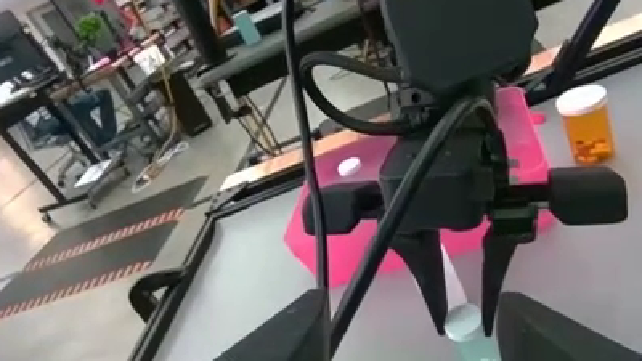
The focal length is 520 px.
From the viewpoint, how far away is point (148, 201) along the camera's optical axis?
371.0cm

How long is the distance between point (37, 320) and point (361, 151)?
2911 mm

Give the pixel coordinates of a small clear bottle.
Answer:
(474, 348)

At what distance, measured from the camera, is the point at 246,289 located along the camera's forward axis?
584 millimetres

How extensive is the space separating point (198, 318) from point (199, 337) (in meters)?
0.035

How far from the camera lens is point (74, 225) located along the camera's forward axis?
4.008 meters

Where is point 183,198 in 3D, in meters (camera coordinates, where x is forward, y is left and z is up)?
(3.457, 0.878, -0.121)

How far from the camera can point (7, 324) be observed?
3.066 m

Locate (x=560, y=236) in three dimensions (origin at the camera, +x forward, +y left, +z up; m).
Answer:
(0.420, -0.203, -0.047)

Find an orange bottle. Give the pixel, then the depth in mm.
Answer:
[588, 124], 466 mm

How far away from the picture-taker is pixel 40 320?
290.4 cm

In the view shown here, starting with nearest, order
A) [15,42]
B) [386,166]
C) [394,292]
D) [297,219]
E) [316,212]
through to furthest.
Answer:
1. [386,166]
2. [316,212]
3. [394,292]
4. [297,219]
5. [15,42]

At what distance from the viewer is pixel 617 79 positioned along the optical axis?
23.28 inches

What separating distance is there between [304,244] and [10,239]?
4750 mm

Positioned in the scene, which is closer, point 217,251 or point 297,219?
point 297,219

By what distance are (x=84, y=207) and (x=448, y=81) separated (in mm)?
4518

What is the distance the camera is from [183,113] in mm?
4505

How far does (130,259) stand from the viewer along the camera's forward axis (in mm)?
3030

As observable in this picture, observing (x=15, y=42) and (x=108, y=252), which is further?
(x=15, y=42)
